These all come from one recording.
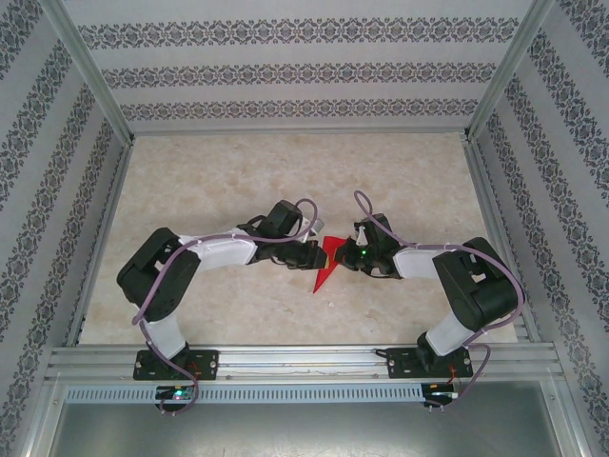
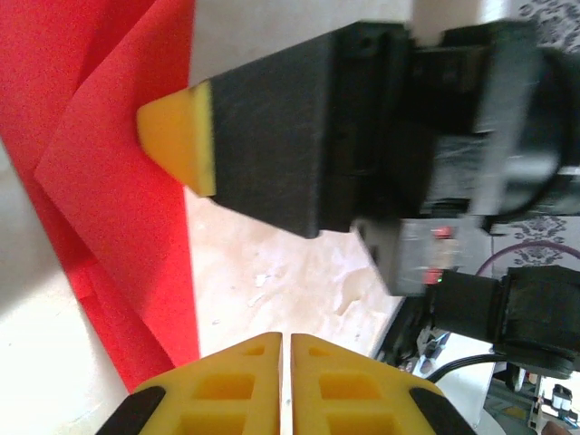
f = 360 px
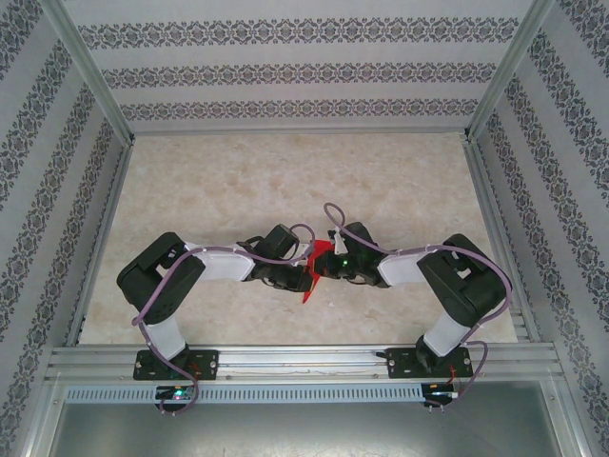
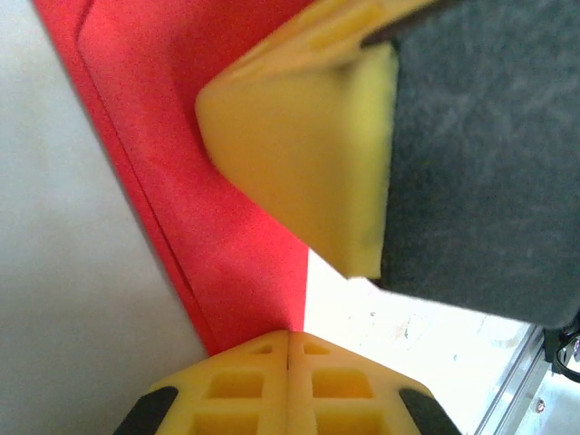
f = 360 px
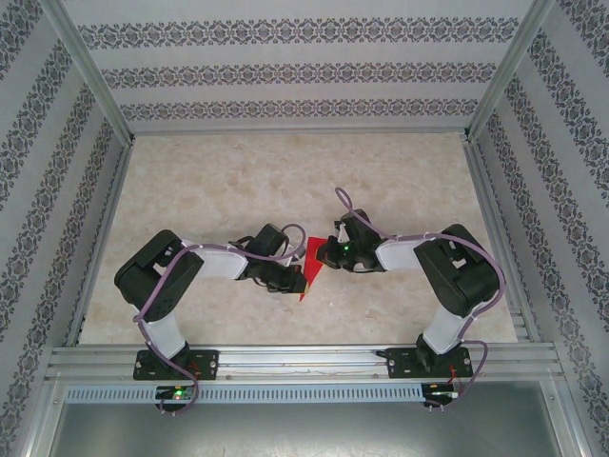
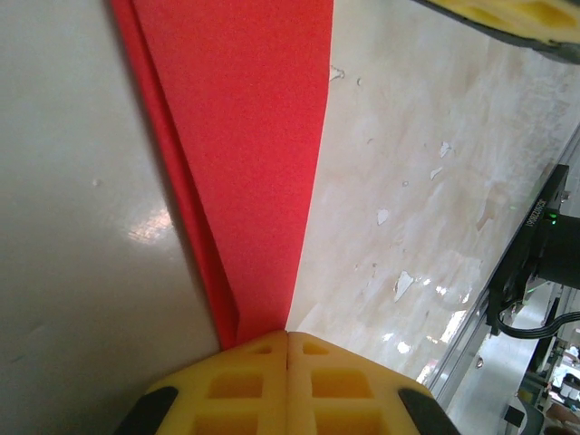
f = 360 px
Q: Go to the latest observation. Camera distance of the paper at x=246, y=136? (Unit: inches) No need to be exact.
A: 3 inches
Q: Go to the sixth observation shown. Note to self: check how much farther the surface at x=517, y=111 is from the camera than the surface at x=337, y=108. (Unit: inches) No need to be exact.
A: 5 inches
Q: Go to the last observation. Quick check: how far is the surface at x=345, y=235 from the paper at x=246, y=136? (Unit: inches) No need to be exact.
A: 2 inches
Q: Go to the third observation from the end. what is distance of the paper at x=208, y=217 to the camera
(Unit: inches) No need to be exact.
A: 3 inches
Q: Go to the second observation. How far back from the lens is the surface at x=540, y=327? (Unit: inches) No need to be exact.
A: 11 inches
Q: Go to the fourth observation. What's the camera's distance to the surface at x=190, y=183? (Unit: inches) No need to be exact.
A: 3 inches
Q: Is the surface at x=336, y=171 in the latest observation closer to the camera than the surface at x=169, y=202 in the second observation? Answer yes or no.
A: yes
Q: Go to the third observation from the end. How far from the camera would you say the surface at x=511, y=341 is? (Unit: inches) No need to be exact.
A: 8 inches
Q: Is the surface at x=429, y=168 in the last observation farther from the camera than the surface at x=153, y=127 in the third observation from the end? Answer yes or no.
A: yes
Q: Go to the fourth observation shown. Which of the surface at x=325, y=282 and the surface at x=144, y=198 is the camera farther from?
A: the surface at x=325, y=282
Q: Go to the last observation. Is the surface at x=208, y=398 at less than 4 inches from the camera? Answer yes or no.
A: yes
